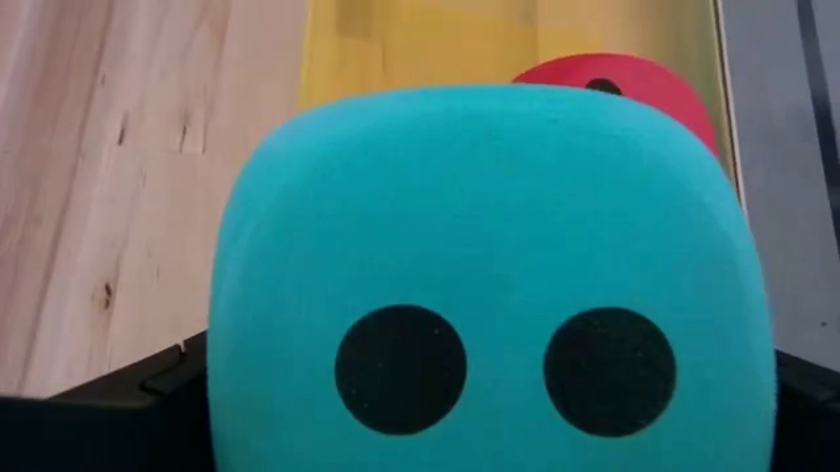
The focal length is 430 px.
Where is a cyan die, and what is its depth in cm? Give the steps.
Position in the image: (486, 274)
Opposite edges: (214, 264), (759, 264)
Span in the image = 759 - 214 = 545 px
Real span ~ 7.5 cm
Depth = focal length * real span / span in the image = 430 * 7.5 / 545 = 5.9 cm
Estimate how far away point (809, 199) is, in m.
1.397
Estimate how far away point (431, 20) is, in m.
0.249
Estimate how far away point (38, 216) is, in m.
0.188
